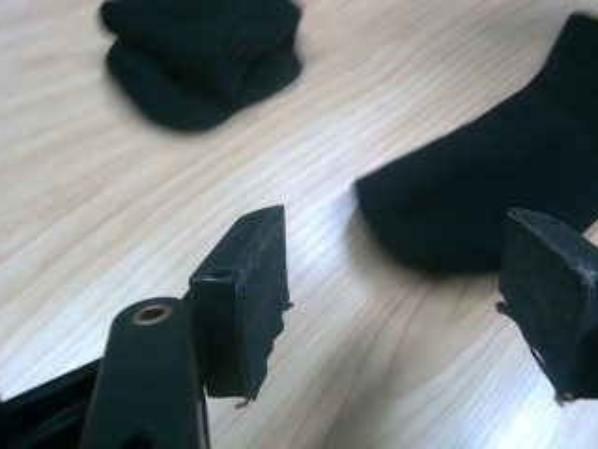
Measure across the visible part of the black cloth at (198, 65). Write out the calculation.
Physical size ≈ 9.2 cm
Opposite edges: (107, 65), (299, 65)
Apparent size = 299 − 107 = 192 px
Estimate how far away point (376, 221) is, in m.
0.161
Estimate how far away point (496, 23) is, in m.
0.284
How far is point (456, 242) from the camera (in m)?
0.161
